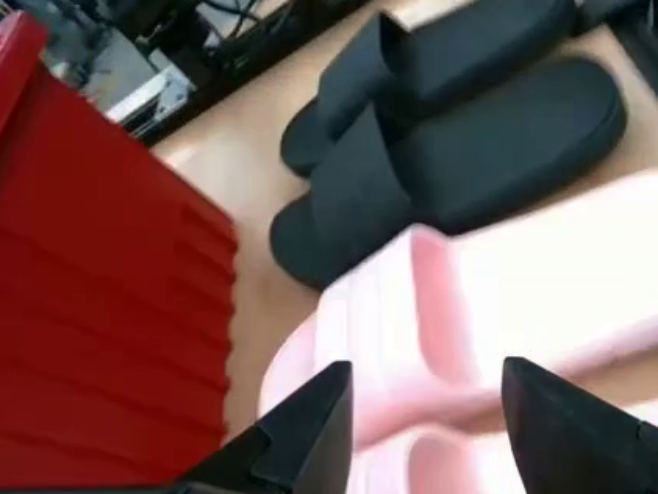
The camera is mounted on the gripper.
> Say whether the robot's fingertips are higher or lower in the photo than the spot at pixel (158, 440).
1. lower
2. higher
2
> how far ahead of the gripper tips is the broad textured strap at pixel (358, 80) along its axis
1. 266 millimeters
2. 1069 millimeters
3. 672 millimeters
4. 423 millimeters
1
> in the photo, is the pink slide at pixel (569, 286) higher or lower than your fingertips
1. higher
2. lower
1
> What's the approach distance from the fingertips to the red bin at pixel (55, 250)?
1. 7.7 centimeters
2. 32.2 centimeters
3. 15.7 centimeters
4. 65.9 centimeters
3
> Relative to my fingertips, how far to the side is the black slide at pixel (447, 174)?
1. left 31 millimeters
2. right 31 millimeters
2
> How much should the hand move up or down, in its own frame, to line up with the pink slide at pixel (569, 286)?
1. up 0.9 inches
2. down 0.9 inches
2
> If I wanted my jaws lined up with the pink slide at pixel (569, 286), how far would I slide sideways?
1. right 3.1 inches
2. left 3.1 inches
1
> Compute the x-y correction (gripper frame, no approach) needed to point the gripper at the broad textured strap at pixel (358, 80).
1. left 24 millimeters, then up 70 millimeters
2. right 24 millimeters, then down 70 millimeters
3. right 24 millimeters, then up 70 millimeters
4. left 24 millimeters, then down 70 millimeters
1
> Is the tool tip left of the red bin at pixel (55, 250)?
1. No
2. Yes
1
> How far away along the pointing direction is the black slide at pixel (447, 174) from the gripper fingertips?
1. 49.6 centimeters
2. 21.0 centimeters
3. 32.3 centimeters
2
